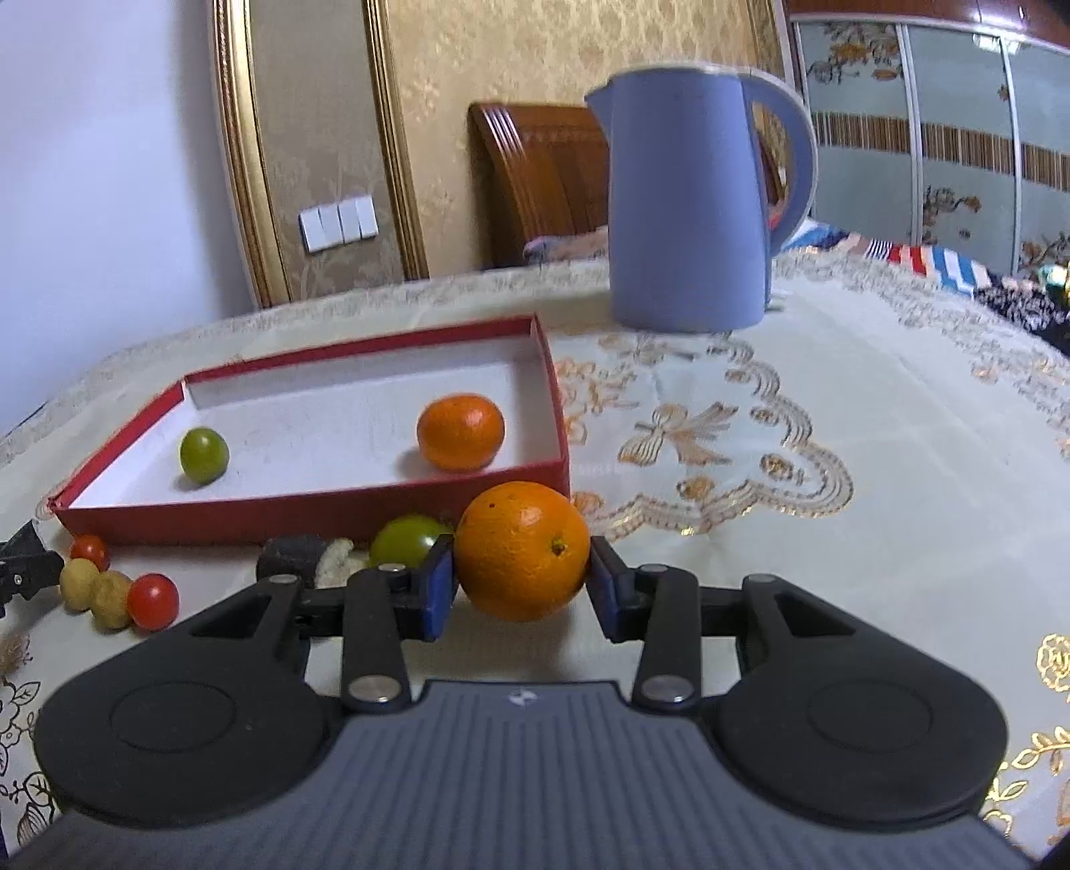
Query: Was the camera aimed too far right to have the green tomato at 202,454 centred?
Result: Yes.
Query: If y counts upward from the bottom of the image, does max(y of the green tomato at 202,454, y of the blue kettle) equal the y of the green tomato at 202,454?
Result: No.
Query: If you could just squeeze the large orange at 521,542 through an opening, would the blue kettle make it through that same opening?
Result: No.
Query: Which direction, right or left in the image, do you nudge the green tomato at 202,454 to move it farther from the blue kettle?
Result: Left.
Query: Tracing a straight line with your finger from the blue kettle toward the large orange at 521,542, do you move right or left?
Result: Left.
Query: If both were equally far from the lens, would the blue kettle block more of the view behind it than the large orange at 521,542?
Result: Yes.
